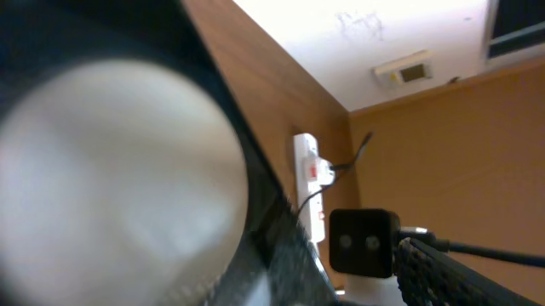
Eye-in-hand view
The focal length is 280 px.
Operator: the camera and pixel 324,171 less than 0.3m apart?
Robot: Nope.
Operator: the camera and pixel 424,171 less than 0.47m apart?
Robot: Nope.
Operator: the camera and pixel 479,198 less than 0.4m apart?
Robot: Nope.
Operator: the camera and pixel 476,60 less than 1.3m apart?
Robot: Yep.
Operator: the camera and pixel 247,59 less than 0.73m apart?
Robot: Yep.
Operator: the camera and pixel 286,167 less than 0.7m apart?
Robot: Yep.
